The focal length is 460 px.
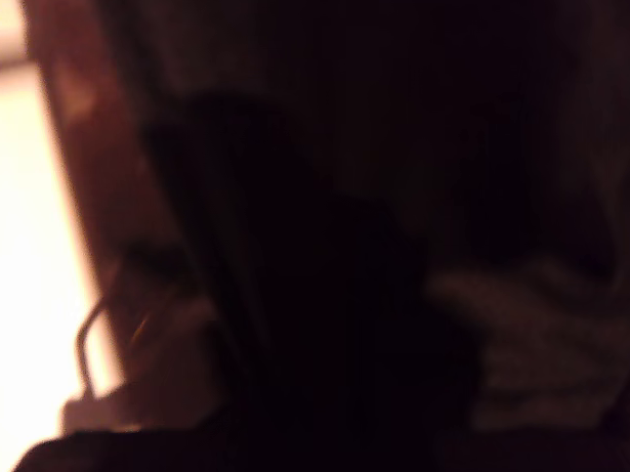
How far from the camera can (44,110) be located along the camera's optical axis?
0.747ft

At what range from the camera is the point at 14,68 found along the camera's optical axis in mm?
231

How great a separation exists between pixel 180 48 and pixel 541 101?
0.597 feet

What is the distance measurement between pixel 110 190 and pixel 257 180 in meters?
0.07

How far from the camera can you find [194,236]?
218 millimetres

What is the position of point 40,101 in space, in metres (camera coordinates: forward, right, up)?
(0.229, -0.133, 0.065)

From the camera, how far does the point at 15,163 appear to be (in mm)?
216

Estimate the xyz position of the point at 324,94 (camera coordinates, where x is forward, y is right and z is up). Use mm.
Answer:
(235, 5, 71)

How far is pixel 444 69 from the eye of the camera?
0.774ft

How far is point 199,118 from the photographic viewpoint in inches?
9.18

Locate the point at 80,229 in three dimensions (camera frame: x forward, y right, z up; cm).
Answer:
(21.5, -10.7, 0.3)

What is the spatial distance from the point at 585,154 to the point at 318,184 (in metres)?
0.13

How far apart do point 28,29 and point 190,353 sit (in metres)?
0.18

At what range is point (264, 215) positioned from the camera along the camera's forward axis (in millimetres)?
222

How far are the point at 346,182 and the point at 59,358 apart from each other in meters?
0.15

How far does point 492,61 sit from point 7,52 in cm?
24.0

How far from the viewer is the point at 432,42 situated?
0.24m

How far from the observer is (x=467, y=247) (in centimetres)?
21.7
